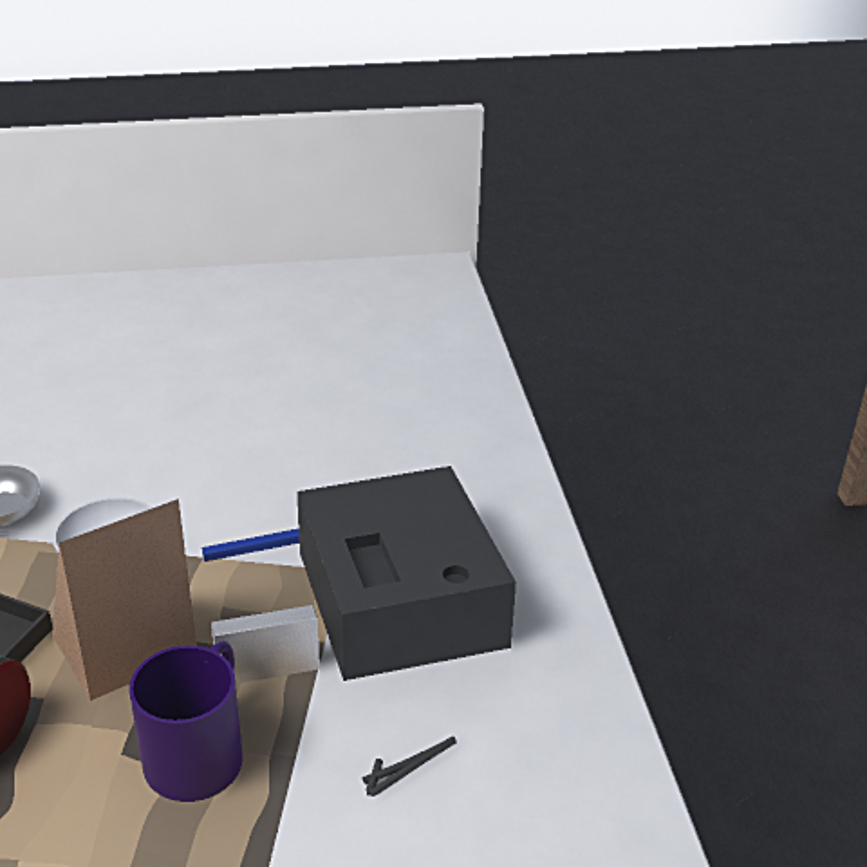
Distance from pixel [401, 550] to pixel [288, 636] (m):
0.130 metres
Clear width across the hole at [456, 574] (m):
0.024 metres
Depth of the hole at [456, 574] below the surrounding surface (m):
0.010 metres
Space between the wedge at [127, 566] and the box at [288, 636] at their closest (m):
0.031 metres
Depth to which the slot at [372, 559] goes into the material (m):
0.014 metres
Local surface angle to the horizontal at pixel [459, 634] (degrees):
90 deg
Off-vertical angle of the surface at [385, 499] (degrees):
90 deg
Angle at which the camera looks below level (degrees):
34 deg
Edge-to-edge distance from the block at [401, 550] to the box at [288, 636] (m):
0.017 metres
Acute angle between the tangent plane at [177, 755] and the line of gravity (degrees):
0 deg
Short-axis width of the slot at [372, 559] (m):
0.033 metres
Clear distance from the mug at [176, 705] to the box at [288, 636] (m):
0.011 metres
